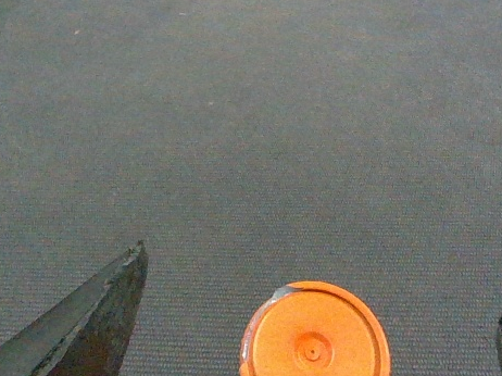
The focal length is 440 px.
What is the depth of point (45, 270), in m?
0.240
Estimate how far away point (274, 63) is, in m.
0.370
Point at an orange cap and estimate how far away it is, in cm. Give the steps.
Location: (313, 350)
Endpoints: (241, 348), (388, 348)
Size in the image = 388 − 241 = 147 px
Physical size ≈ 4.3 cm
Distance = focal length × physical size ÷ size in the image = 440 × 4.3 ÷ 147 = 12.9 cm
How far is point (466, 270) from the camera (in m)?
0.230
